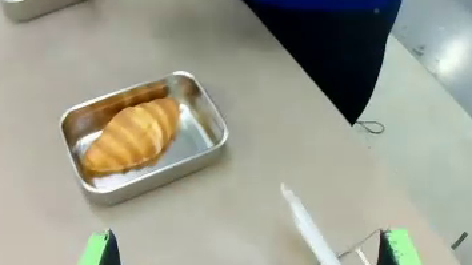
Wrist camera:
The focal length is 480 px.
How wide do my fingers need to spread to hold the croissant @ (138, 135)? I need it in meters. 0.073 metres
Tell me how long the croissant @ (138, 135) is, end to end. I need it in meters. 0.121 metres
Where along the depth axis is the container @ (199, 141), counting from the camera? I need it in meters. 0.619 metres
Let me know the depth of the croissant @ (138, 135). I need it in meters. 0.573 metres
